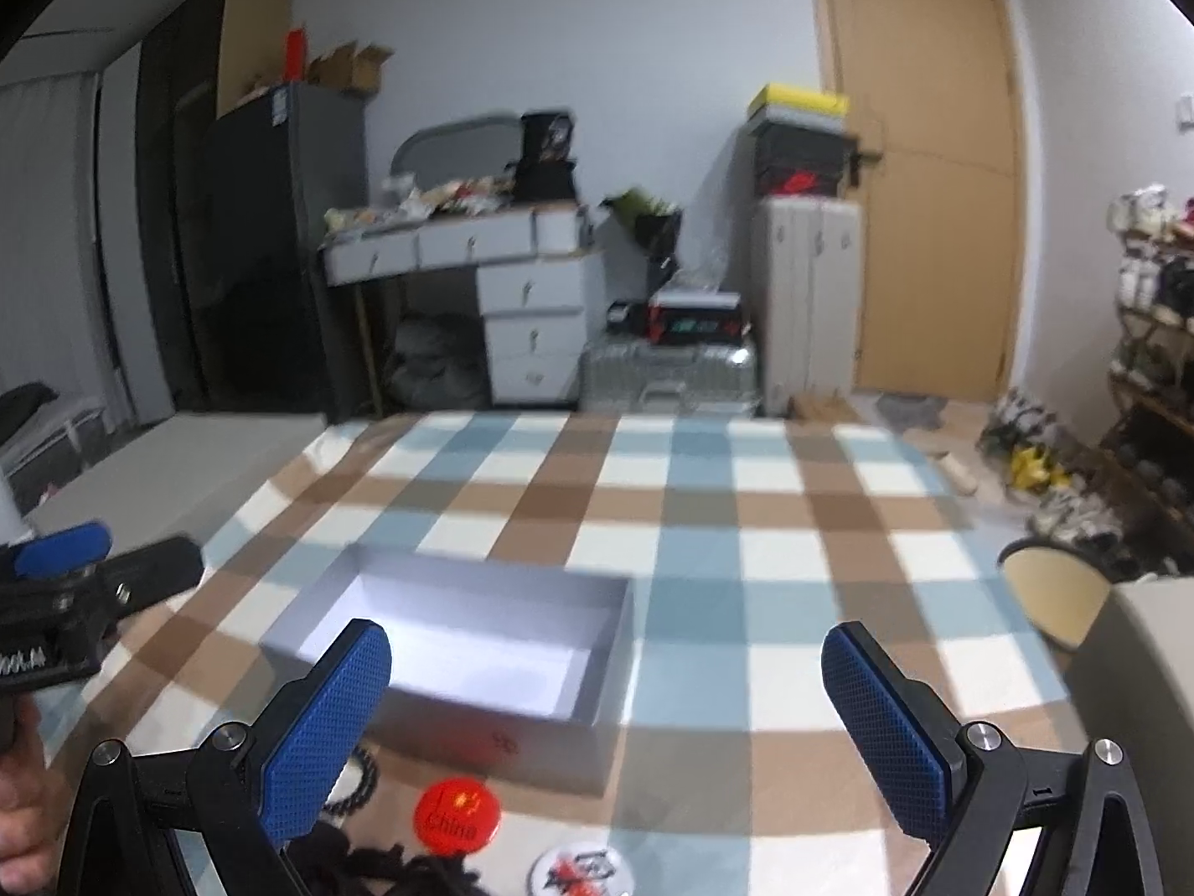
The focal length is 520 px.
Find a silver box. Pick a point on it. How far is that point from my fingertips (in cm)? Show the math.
Where the fingertips would meet: pixel (614, 617), depth: about 12.9 cm
Silver box: pixel (625, 374), depth: about 133.7 cm
Forward = object depth - fingertip depth = 133.7 - 12.9 = 120.8 cm
Right of the fingertips: about 3.8 cm
Down from the fingertips: about -29.9 cm
Total distance = sqrt(forward^2 + right^2 + down^2) = sqrt(120.8^2 + 3.8^2 + (-29.9)^2) = 124.5 cm
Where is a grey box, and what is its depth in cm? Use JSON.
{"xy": [513, 661], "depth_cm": 28.8}
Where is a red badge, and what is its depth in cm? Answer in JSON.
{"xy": [457, 816], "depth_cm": 19.3}
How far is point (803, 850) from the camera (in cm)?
17.3
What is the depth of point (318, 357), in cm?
169.3
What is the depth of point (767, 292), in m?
1.364
